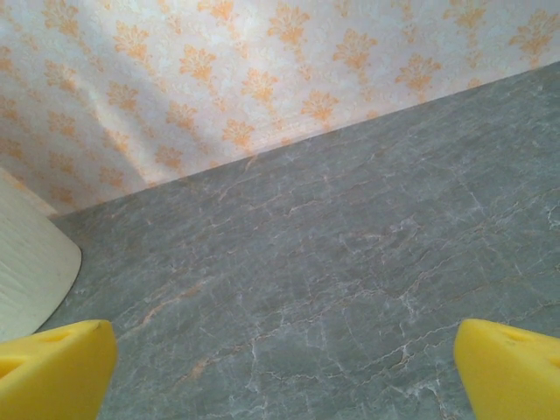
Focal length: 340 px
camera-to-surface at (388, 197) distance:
38.4 centimeters
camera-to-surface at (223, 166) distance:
58.4 centimeters
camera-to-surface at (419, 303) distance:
28.9 centimeters
